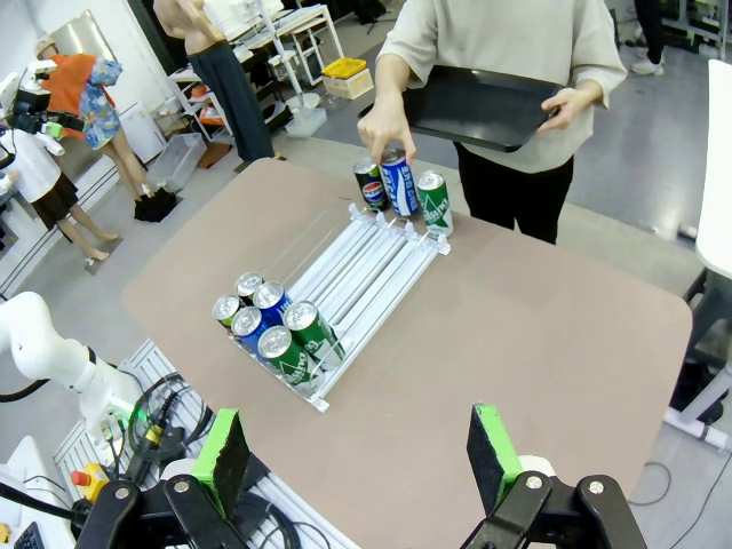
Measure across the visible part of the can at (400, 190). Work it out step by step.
Actual size ≈ 13.7 cm
Opposite edges: (389, 149), (408, 215)
Apparent size = sqrt((408 - 389)^2 + (215 - 149)^2) = 69 px
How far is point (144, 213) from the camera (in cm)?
287.5
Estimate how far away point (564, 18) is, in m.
0.580
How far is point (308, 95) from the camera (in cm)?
319.2
